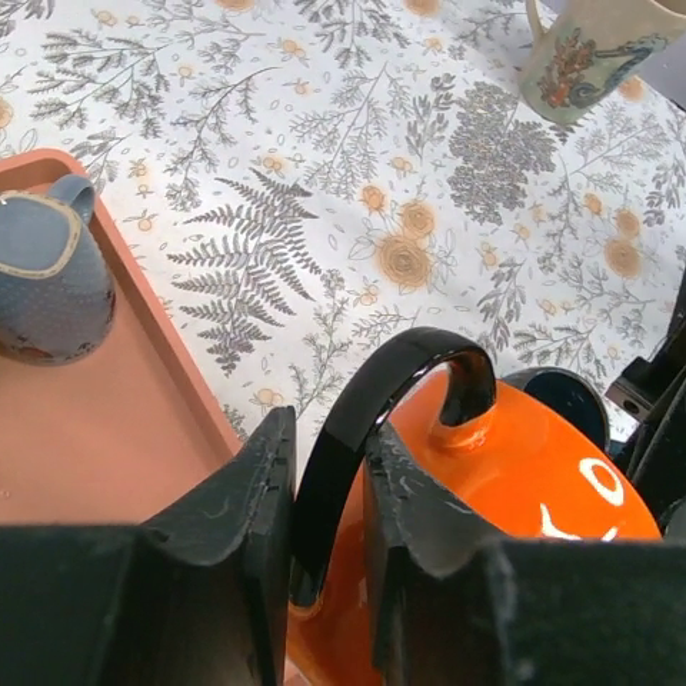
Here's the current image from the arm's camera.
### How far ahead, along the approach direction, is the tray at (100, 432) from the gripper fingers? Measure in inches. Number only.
4.0

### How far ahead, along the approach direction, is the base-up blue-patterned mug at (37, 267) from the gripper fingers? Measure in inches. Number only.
4.7

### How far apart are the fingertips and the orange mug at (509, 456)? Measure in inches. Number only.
1.7

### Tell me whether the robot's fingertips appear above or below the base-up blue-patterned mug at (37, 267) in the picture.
below

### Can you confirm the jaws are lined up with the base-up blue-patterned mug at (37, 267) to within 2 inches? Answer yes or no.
no

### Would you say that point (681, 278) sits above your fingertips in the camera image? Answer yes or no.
yes

